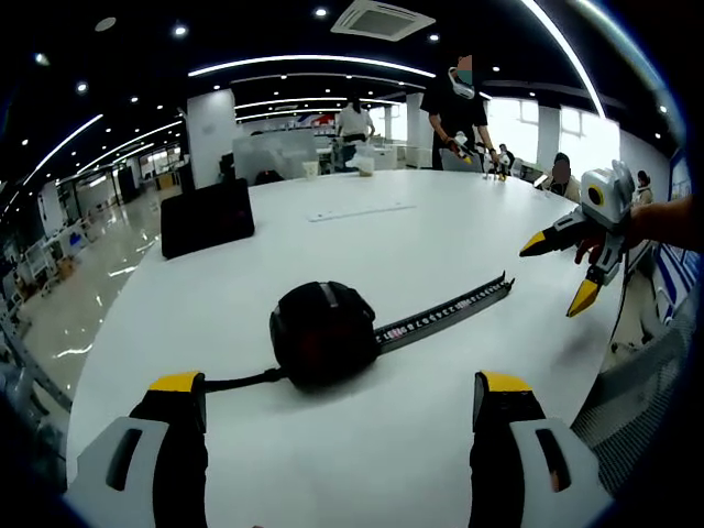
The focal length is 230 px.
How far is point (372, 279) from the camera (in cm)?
33.5
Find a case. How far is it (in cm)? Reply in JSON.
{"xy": [321, 333], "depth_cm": 16.0}
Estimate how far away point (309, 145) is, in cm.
110.0
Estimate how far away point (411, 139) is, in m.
5.451
